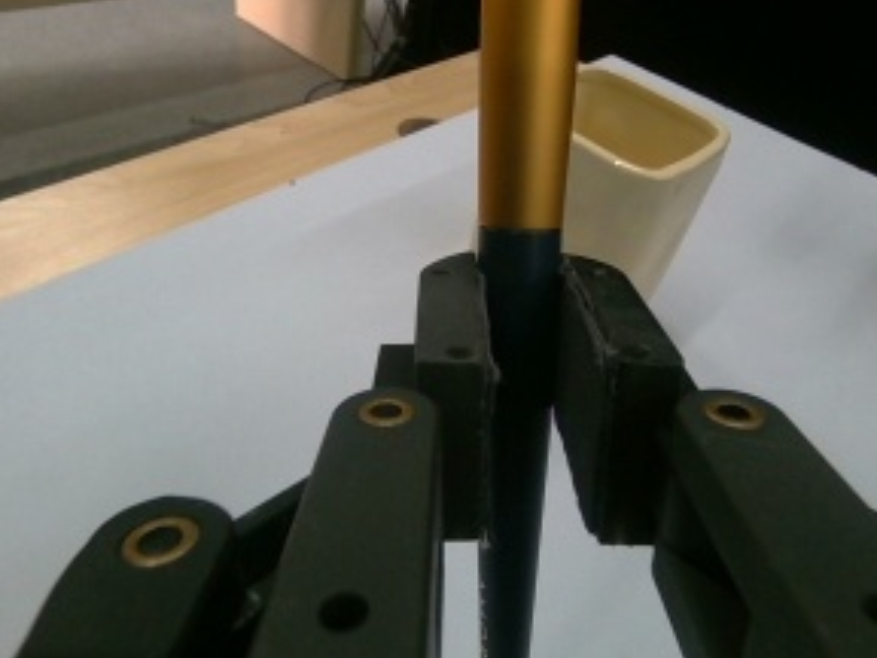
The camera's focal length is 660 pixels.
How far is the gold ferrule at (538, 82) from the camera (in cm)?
9.4
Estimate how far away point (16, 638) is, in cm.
19.8
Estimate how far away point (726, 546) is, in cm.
6.1
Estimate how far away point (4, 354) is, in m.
0.27
